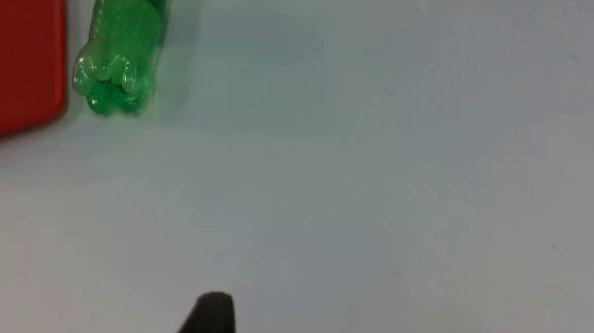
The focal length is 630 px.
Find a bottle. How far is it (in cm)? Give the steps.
Position in the image: (113, 75)
Endpoints: (93, 12), (163, 26)
Size in pixels = sqrt((163 - 93)^2 + (26 - 12)^2) = 71 px
Real size: about 5.9 cm
Depth = focal length * real size / size in pixels = 630 * 5.9 / 71 = 52.4 cm
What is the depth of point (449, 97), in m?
0.534
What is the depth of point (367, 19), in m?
0.603
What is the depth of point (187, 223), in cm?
45.5
